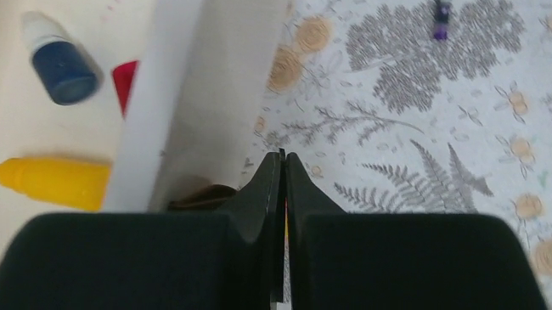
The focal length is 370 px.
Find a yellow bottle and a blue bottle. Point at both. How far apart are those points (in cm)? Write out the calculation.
Yellow bottle: at (61, 182), depth ≈ 16.8 cm
Blue bottle: at (66, 76), depth ≈ 16.5 cm
Difference in the image plane ≈ 4.9 cm
Depth difference = 16.8 − 16.5 = 0.3 cm
Distance = √(difference in the image plane² + depth difference²) = √(4.9² + 0.3²) = 4.9 cm
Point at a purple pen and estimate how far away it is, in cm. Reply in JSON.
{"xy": [444, 10], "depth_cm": 27.7}
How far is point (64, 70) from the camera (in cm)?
16.6
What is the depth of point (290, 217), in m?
0.081
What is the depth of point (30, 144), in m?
0.186
